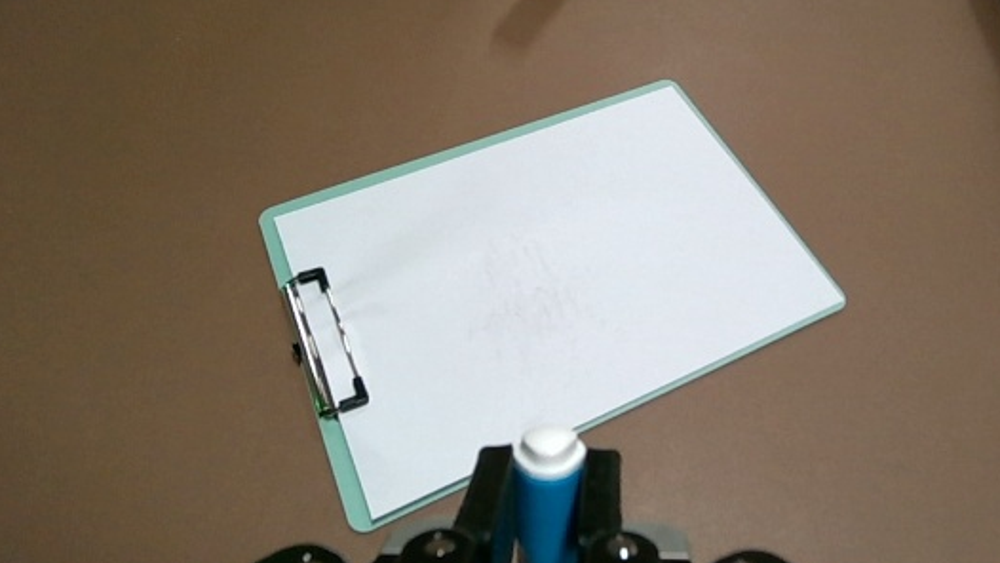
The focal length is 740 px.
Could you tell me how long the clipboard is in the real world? 0.308 m.
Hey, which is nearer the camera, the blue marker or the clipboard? The blue marker.
